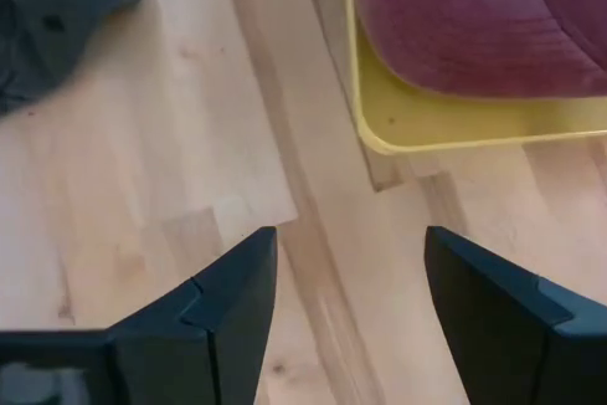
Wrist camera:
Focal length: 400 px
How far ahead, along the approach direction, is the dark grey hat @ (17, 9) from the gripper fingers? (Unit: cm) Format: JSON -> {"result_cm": 11.5}
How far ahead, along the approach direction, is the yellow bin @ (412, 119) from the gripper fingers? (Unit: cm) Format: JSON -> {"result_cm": 12.8}
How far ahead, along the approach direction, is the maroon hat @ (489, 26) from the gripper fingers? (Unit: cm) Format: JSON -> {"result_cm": 9.7}
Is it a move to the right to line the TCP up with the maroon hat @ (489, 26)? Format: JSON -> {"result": true}
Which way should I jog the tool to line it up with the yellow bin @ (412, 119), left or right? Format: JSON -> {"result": "right"}
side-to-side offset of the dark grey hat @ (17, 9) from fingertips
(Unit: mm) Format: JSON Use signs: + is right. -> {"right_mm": -158}
